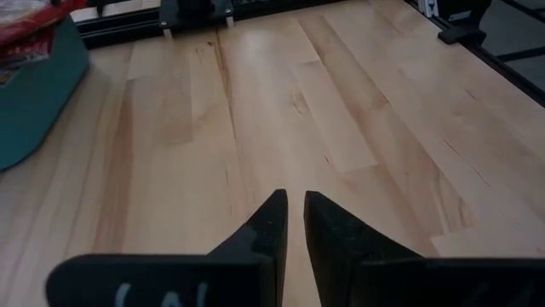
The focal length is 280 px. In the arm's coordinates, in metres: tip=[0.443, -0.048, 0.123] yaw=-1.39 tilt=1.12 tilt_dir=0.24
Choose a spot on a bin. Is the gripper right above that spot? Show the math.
Bin: at (35, 94)
Where the gripper would land: (307, 300)
Offset right in the picture ≈ -0.291 m
Offset up in the picture ≈ 0.203 m
Picture right, in the arm's axes = (cos(yaw), sin(yaw)) = (cos(-1.39), sin(-1.39)) = (0.180, -0.984)
Picture up, in the arm's axes = (-sin(yaw), cos(yaw)) = (0.984, 0.180)
Move = offset right * picture right + offset up * picture up = -0.291 * (0.180, -0.984) + 0.203 * (0.984, 0.180) = (0.147, 0.323) m
New position = tip + move = (0.443, -0.048) + (0.147, 0.323) = (0.590, 0.275) m
Length of the move = sqrt(0.147^2 + 0.323^2) = 0.355 m
Lined up (within 0.02 m)? 0.355 >= 0.02, so no
